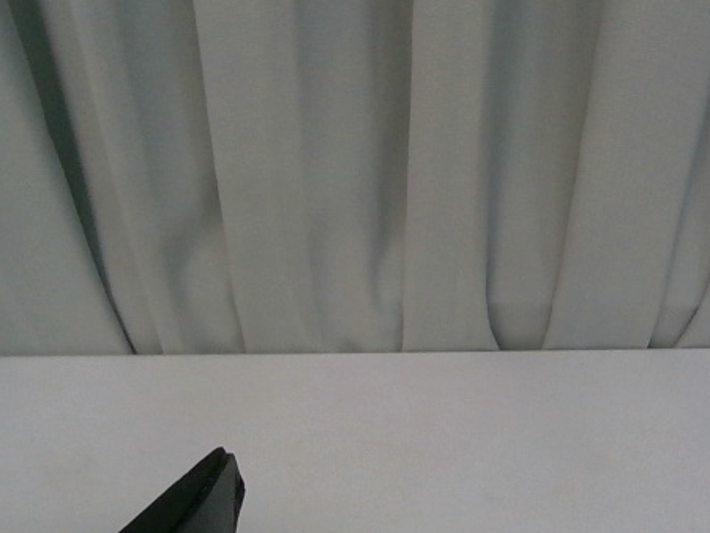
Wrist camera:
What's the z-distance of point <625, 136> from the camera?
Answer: About 438mm.
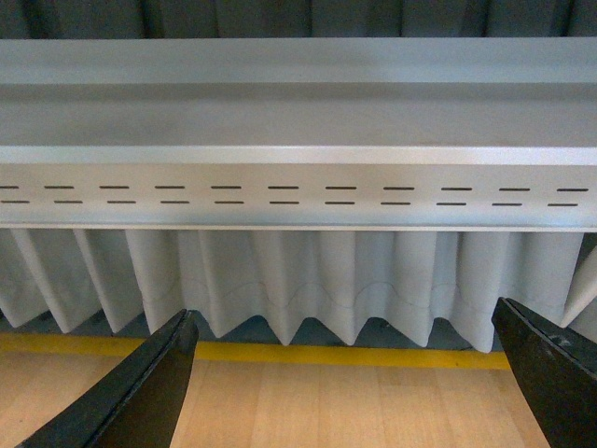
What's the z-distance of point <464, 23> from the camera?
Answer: About 533mm.
